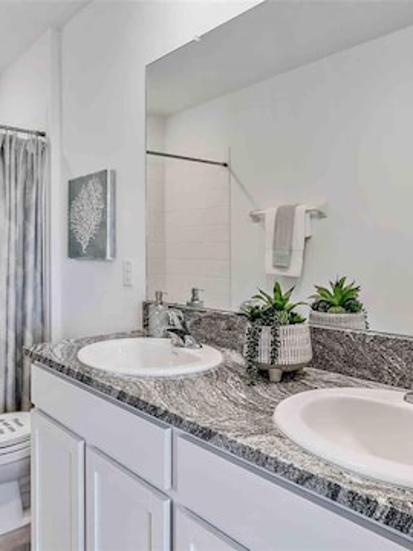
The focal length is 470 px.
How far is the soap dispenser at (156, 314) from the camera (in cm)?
184.1
